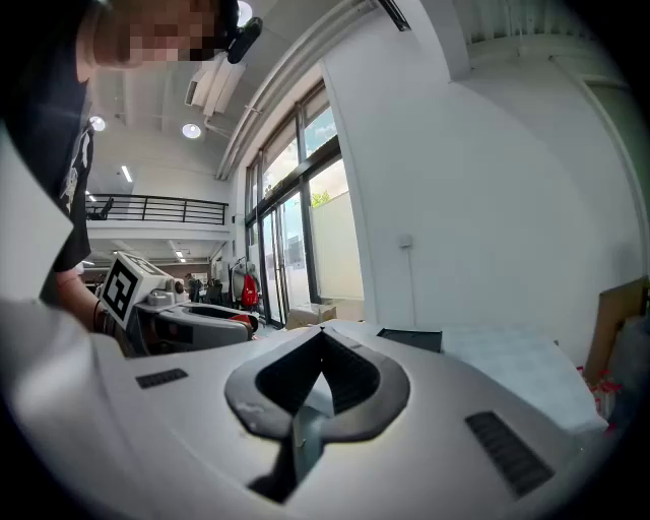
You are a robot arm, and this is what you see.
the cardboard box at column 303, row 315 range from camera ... 1521mm.
